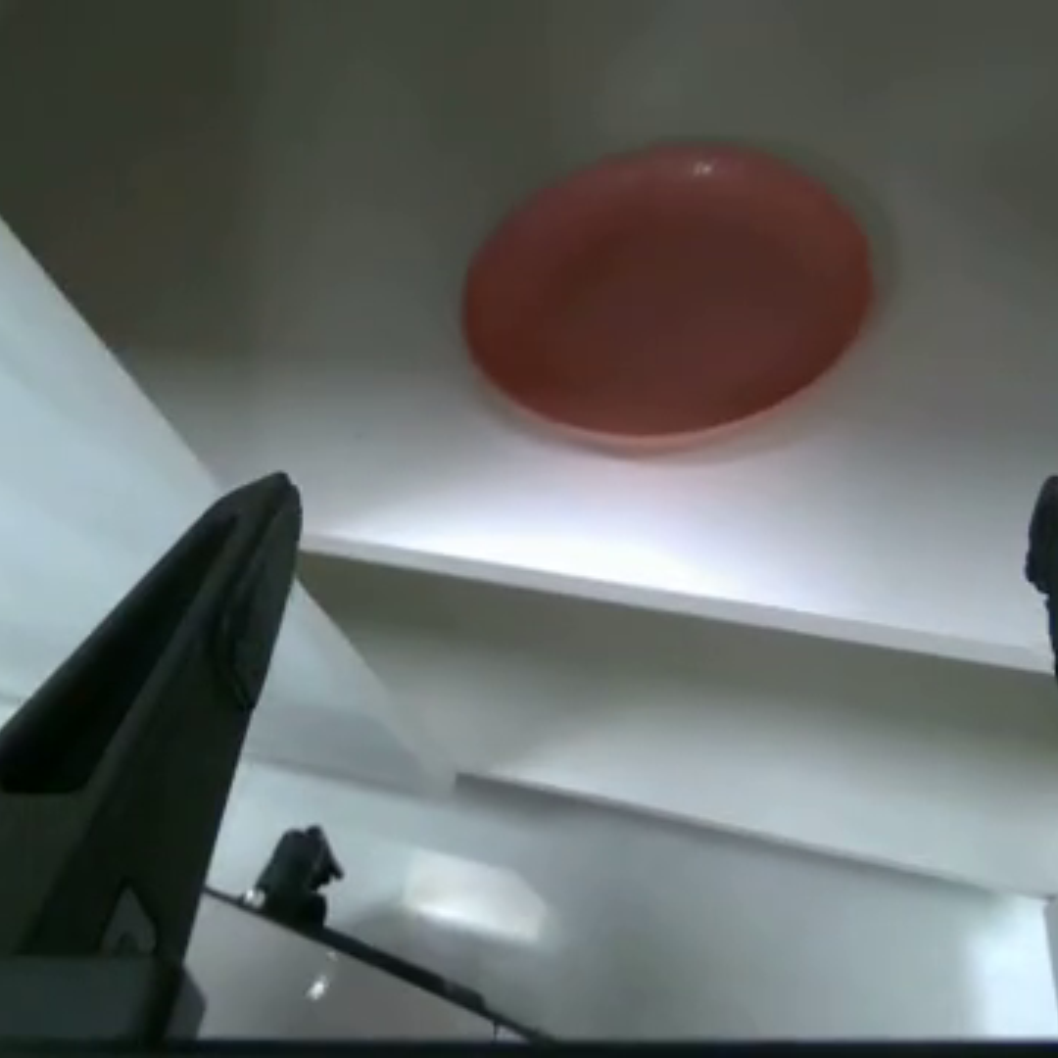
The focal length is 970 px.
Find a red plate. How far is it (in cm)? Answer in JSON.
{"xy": [668, 289], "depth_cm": 38.6}
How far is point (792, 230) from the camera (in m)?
0.378
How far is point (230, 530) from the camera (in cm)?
11.0
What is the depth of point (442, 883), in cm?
67.8
